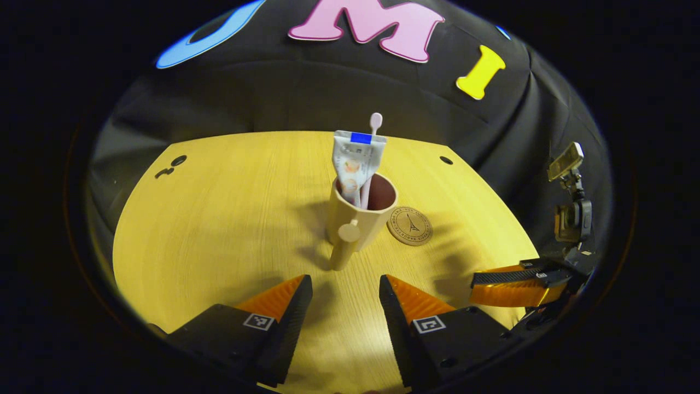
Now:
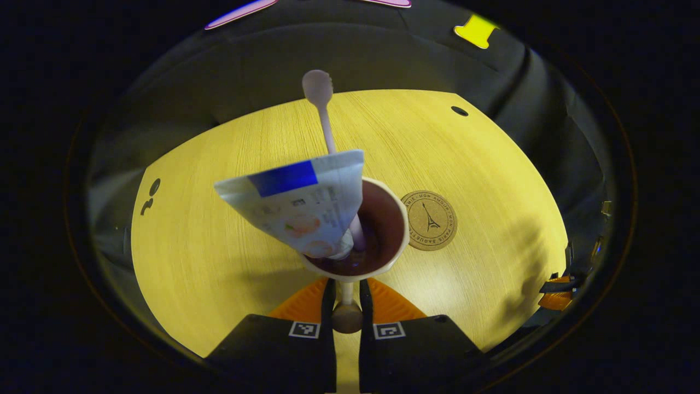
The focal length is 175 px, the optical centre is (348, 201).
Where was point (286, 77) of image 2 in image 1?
[322, 111]
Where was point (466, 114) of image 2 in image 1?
[451, 163]
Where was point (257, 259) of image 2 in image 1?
[272, 230]
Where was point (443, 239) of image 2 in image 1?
[420, 239]
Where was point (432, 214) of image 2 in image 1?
[413, 222]
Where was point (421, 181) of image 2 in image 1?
[407, 200]
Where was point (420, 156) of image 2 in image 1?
[408, 185]
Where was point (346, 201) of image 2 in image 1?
[374, 159]
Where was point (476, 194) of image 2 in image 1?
[450, 216]
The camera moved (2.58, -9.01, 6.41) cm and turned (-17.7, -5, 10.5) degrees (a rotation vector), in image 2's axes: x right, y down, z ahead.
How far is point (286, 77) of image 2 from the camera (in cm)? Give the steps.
Same point in image 1: (322, 111)
Lens distortion: too large to triangulate
Depth ≈ 25.6 cm
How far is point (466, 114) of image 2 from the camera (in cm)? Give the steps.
Same point in image 1: (451, 163)
Lens distortion: too large to triangulate
Depth ≈ 36.3 cm
